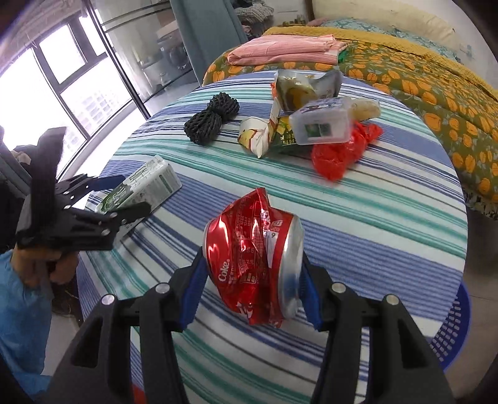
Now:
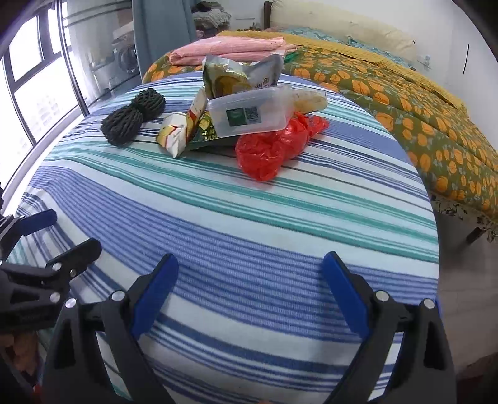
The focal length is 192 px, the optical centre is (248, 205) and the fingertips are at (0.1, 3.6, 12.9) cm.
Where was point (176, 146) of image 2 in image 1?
[260, 148]
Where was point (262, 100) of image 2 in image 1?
[333, 118]
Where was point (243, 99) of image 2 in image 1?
[318, 116]
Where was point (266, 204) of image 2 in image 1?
[335, 198]
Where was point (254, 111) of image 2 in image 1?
[327, 126]
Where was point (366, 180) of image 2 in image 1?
[412, 182]
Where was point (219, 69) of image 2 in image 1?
[289, 82]
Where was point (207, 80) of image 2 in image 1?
[279, 90]
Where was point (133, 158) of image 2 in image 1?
[219, 157]
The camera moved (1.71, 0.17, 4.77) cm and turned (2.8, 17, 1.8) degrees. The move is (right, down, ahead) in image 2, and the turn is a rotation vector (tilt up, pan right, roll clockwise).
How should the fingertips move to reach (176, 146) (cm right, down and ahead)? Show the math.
Same point in image 1: (260, 148)
Lens distortion: too large to triangulate
Depth by eye: about 17.3 cm
Right of the camera: about -7.1 cm
Down from the camera: about -5.8 cm
Offset = (right, down, depth) - fingertips = (-7.1, -5.8, 17.3) - (0.1, 3.6, 12.9) = (-7.2, -9.4, 4.4) cm
If I closed now, would that point be between the fingertips? no
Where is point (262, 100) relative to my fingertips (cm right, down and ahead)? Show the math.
Same point in image 1: (333, 118)
Lens distortion: too large to triangulate
Depth by eye: about 12.2 cm
Right of the camera: about 1.0 cm
Down from the camera: about -7.6 cm
Offset = (right, down, depth) - fingertips = (1.0, -7.6, 12.2) - (0.1, 3.6, 12.9) = (0.9, -11.2, -0.7) cm
If I closed now, would that point be between the fingertips? no
